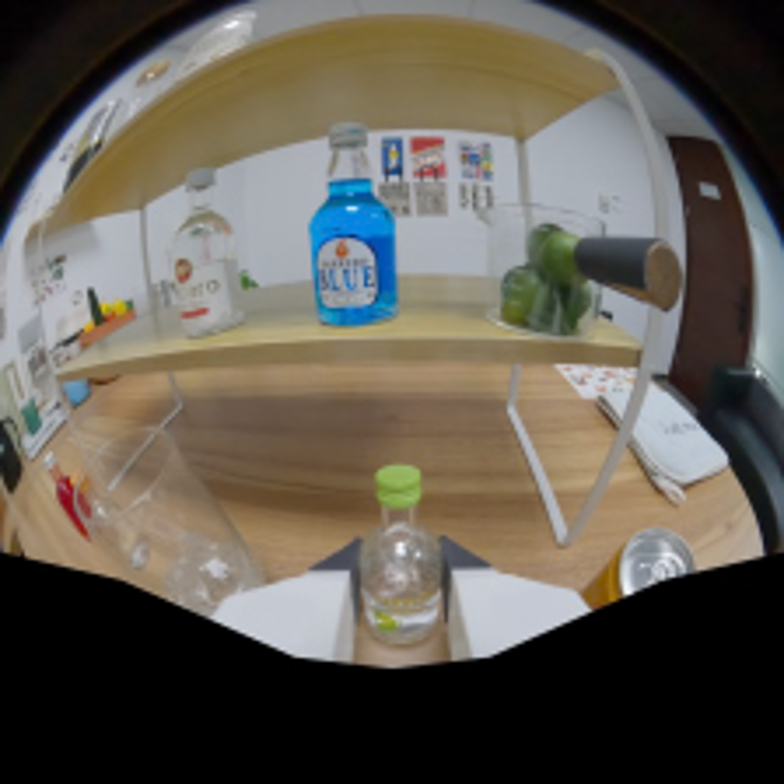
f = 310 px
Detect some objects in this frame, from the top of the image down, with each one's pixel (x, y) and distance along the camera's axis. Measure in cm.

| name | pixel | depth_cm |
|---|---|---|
| green lime | [537, 239] | 9.9 |
| clear glass pitcher | [530, 246] | 10.2 |
| green lime | [558, 264] | 9.8 |
| clear glass liquor bottle | [204, 267] | 12.3 |
| blue liquor bottle | [355, 267] | 11.7 |
| green lime | [519, 288] | 11.2 |
| green lime | [575, 299] | 10.4 |
| green lime | [544, 316] | 11.1 |

